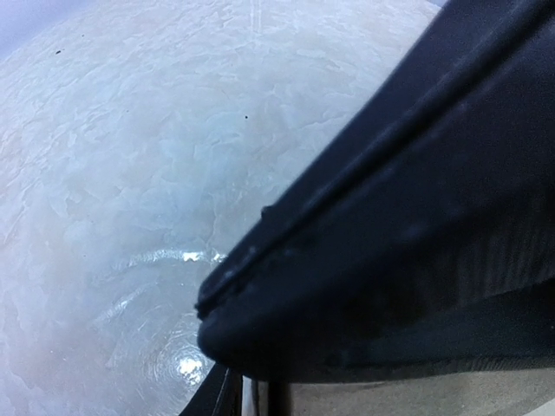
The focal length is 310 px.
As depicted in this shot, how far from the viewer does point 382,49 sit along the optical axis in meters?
0.260

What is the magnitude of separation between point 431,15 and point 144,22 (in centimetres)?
37.7

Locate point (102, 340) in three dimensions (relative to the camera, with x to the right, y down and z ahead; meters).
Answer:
(-0.084, 0.063, 0.121)

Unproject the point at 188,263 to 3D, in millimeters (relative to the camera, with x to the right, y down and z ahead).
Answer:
(-44, 27, 144)

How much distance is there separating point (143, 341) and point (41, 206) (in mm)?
114

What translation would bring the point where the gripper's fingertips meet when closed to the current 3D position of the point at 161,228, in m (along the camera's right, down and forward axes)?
(-0.063, -0.040, 0.059)

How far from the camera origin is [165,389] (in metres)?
0.113

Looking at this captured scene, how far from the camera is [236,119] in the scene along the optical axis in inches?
7.72

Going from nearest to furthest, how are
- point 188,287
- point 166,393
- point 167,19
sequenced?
point 166,393, point 188,287, point 167,19

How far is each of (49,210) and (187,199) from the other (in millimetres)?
94

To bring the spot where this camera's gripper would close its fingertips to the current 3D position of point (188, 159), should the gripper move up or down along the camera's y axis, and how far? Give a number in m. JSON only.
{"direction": "up", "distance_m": 0.081}

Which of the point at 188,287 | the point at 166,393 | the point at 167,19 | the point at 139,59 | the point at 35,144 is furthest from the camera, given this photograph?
the point at 167,19

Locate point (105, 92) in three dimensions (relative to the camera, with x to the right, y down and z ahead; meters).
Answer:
(-0.143, -0.096, 0.213)

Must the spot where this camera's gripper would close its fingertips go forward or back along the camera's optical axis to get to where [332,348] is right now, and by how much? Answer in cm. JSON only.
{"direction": "back", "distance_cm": 5.1}

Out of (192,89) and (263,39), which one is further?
(263,39)

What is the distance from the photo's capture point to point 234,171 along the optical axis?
174 millimetres

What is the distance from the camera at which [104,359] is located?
0.117m

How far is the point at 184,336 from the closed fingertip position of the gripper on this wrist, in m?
0.055

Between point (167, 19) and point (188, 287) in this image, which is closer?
point (188, 287)

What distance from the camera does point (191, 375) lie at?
117mm

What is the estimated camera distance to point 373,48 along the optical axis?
25.8 cm

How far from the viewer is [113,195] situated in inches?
6.40

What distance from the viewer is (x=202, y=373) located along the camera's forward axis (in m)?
0.118

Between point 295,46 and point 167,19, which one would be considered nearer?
point 295,46

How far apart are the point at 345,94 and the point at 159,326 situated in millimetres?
197

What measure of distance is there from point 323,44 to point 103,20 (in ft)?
0.922

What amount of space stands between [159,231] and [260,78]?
0.461ft
